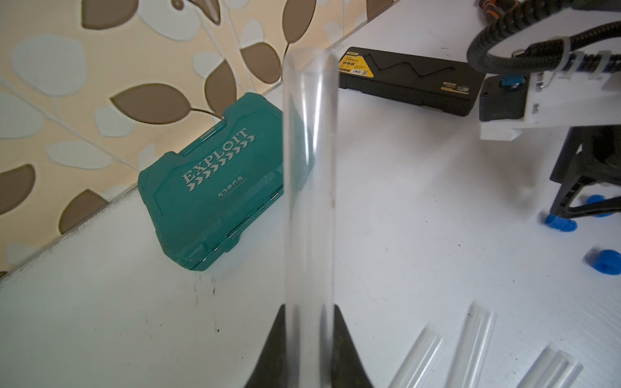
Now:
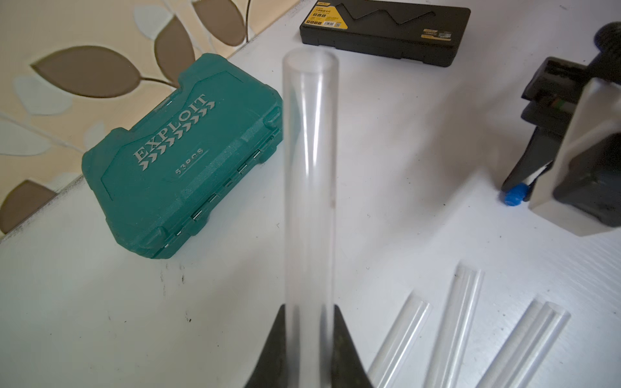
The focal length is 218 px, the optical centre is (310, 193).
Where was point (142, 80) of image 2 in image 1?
[191, 110]
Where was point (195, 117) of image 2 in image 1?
[237, 148]
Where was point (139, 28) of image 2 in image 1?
[195, 69]
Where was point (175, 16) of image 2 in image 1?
[225, 60]
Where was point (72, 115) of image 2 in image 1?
[132, 137]
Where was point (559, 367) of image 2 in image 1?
out of view
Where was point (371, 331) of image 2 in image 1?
[385, 360]
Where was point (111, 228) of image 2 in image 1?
[160, 239]
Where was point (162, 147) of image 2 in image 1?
[207, 172]
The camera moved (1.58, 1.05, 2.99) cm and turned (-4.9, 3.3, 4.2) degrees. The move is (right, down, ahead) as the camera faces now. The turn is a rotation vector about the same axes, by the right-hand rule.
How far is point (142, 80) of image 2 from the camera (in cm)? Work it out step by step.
Match in image 1: (191, 110)
Lens distortion: small, but non-square pixels can throw off triangulation
Depth ≈ 36.2 cm
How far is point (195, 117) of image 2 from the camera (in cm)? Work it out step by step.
Match in image 1: (237, 148)
Lens distortion: small
With the camera's turn undone = (237, 148) rotated by (4.9, -3.3, -4.2) degrees = (217, 133)
Parallax in x = 217 − 195 = 22 px
Pixels from centre = 217 − 310 = -93 px
Depth = (focal length × move right − pixels from centre × move ahead) ÷ parallax = (218 × 1.58 − (-93) × 2.99) ÷ 22 = (344.44 − (-278.07)) ÷ 22 = 622.51 ÷ 22 = 28.3 cm
